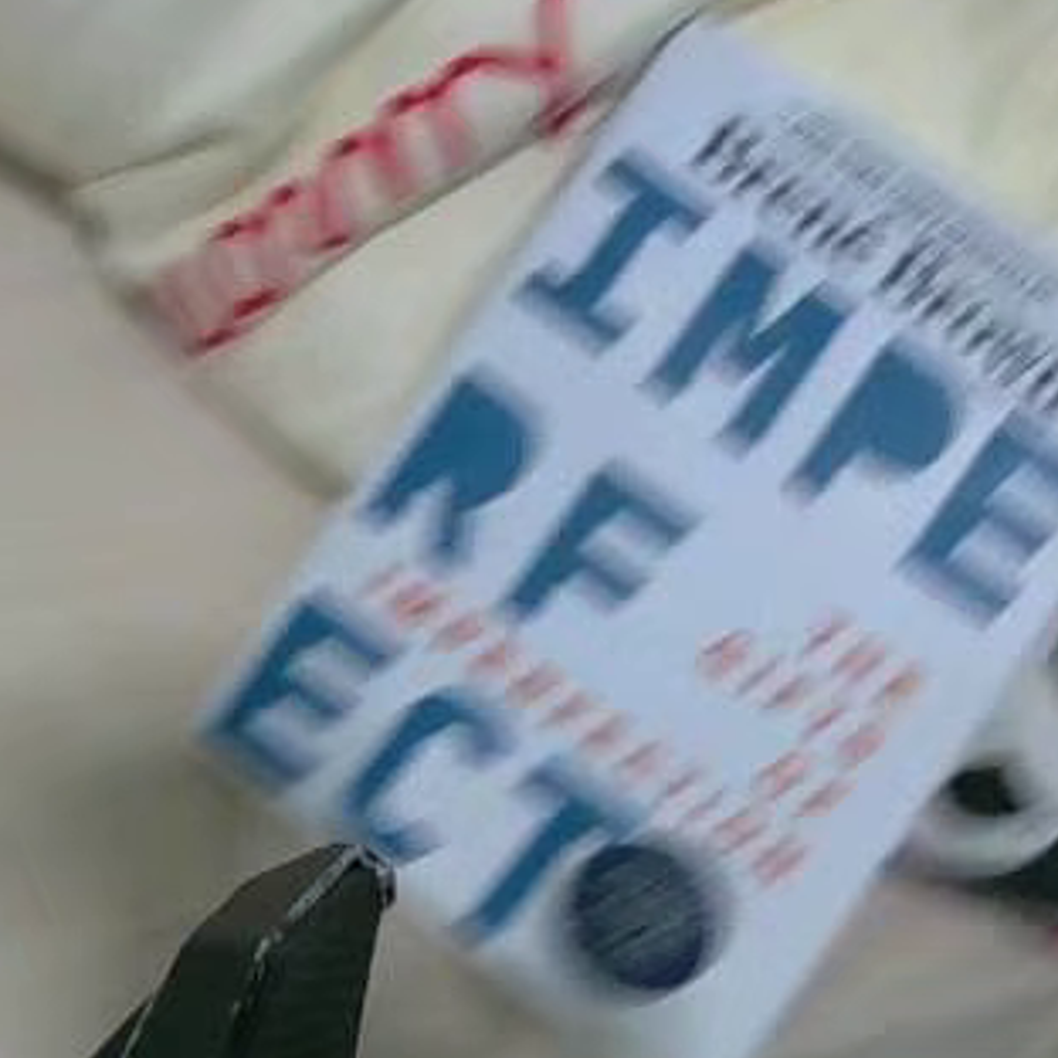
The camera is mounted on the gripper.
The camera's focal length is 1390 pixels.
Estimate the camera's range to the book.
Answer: Looks like 11.9 inches.
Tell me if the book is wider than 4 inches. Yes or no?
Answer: yes
